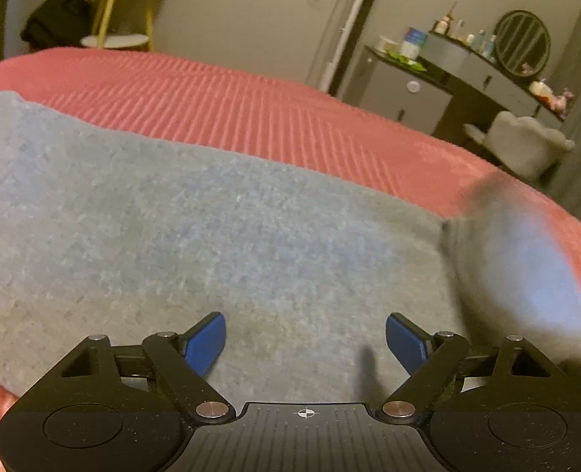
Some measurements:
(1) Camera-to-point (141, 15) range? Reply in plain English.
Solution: It's about 130.2 cm away.
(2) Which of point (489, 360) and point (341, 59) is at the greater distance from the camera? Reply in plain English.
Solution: Point (341, 59) is further away.
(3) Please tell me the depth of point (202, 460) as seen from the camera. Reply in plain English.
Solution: About 4.8 cm from the camera.
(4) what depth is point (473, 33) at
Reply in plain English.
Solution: Estimated at 128.3 cm.
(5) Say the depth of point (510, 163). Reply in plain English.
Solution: It's 119.4 cm away.
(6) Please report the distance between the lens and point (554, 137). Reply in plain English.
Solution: Depth: 100.8 cm.
